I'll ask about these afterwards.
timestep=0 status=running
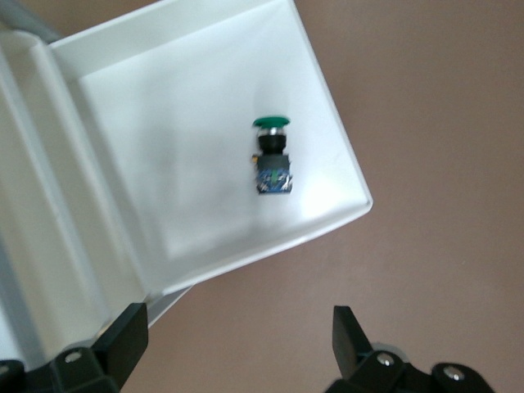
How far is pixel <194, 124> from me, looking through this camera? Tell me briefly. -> Close to 13.7 inches.
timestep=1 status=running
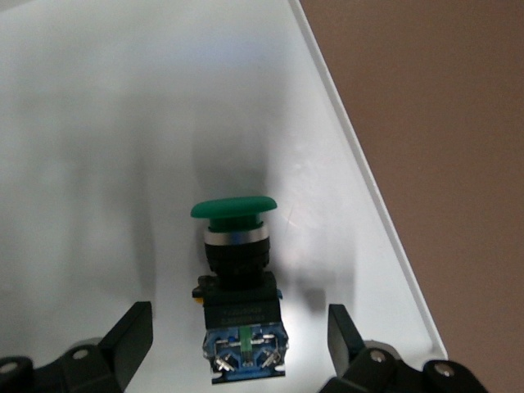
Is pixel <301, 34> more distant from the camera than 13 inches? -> no
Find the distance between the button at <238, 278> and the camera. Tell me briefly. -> About 5.6 inches.
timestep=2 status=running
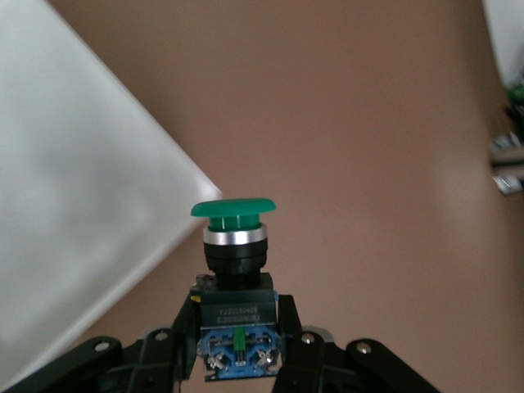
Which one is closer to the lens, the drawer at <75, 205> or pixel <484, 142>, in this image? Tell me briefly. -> The drawer at <75, 205>.
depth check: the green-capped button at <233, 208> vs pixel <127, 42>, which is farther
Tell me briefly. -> Pixel <127, 42>, I'd say.
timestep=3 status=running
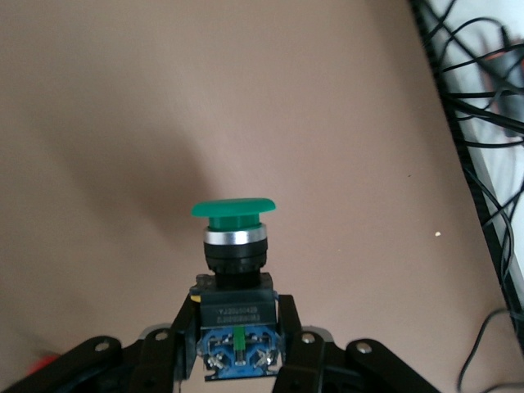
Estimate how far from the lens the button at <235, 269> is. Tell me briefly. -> 5.4 inches, roughly.
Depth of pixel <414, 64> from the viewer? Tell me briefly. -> I'd say 12.5 inches.
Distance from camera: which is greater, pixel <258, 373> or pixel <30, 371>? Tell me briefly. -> Farther: pixel <30, 371>
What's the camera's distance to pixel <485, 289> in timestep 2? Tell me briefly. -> Roughly 17.5 inches.
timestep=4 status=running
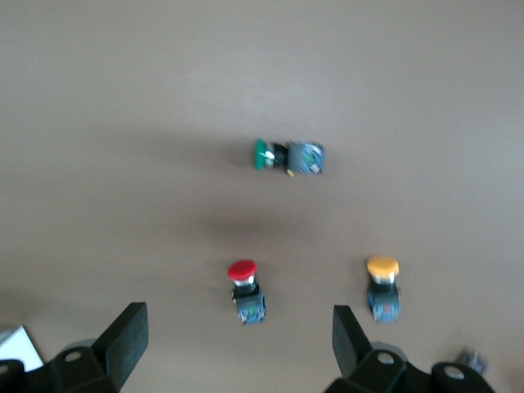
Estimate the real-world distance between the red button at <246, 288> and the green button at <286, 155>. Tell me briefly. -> I get 6.9 inches.
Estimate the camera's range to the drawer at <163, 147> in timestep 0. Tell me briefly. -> That's 13.7 inches.
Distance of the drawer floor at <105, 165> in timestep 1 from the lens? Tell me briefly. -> The camera is 6.3 inches from the drawer floor at <105, 165> in timestep 1.
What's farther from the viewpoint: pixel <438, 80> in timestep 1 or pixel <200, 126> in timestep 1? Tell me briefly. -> The farther one is pixel <438, 80> in timestep 1.
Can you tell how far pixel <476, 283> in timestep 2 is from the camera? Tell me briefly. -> About 17.3 inches.
